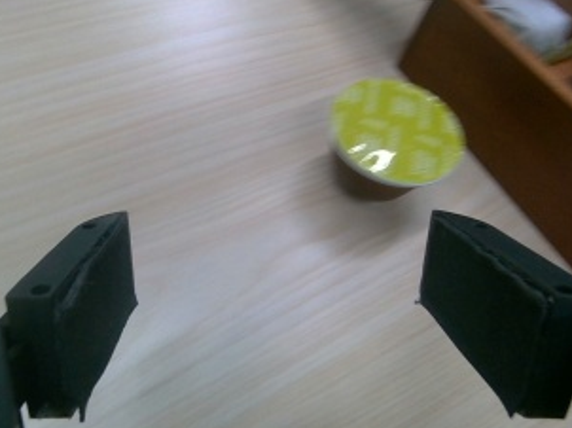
(1) If you stood in front of the camera facing into its lens, which hand would be on the side of the yellow-green foil lid: right or left?
Solution: Left.
(2) If this photo were printed across a two-page spread, which page would the yellow-green foil lid be on, left or right?
Solution: Right.
